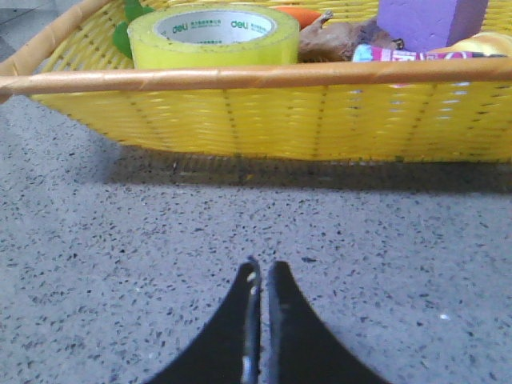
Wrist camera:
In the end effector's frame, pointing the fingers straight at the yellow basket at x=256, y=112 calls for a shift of 1 millimeter left and 37 millimeters up.
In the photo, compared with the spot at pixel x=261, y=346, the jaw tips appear higher.
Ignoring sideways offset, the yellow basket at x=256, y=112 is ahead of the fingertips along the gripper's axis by 87 millimeters.
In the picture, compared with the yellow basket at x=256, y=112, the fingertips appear lower.
